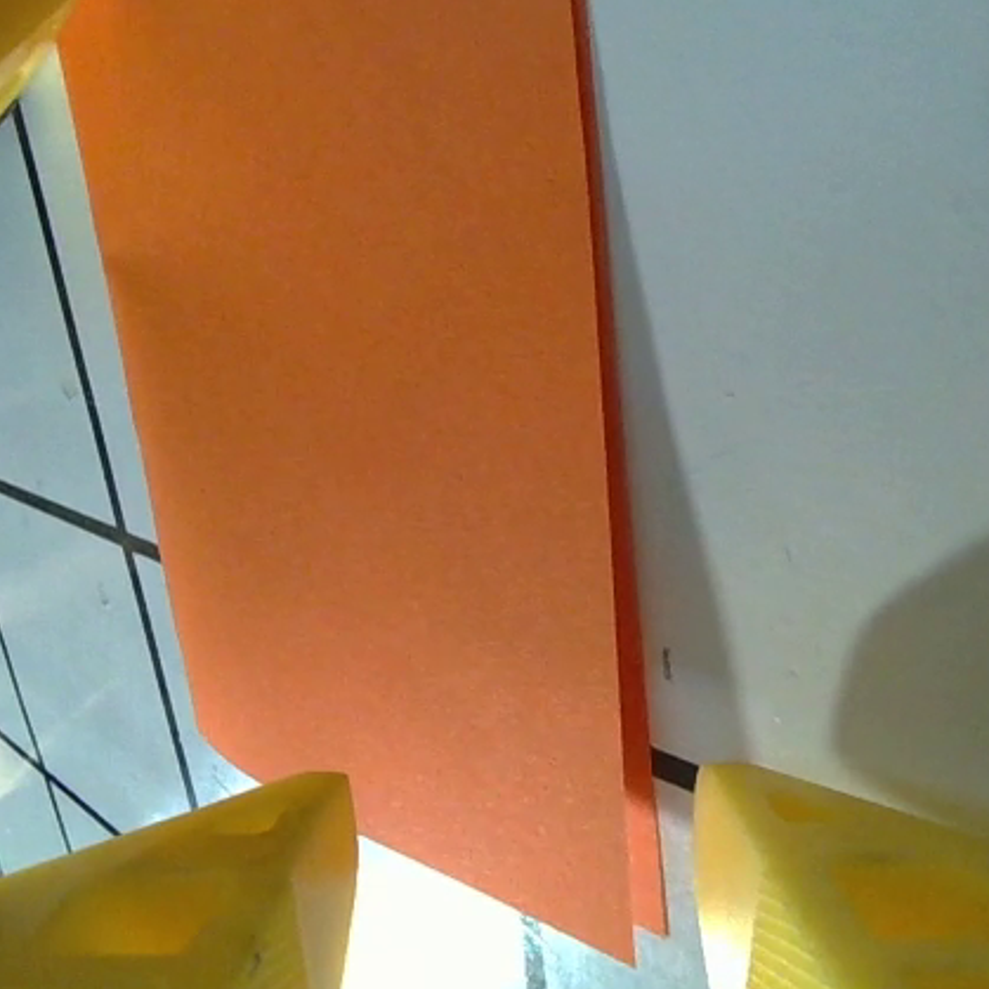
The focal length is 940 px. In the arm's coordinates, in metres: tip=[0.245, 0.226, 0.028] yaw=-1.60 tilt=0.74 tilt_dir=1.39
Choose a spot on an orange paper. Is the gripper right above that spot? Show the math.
Orange paper: pixel (329, 102)
Where the gripper would land: (619, 738)
Error right in the picture ≈ -0.040 m
Error up in the picture ≈ 0.067 m
Picture right, in the arm's axes = (cos(yaw), sin(yaw)) = (cos(-1.60), sin(-1.60)) = (-0.029, -1.000)
Picture up, in the arm's axes = (-sin(yaw), cos(yaw)) = (1.000, -0.029)
Move = error right * picture right + error up * picture up = -0.040 * (-0.029, -1.000) + 0.067 * (1.000, -0.029) = (0.068, 0.038) m
Target = tip + move = (0.245, 0.226) + (0.068, 0.038) = (0.313, 0.264) m
Length of the move = sqrt(0.068^2 + 0.038^2) = 0.078 m
Lined up (within 0.02 m)? 0.078 >= 0.02, so no
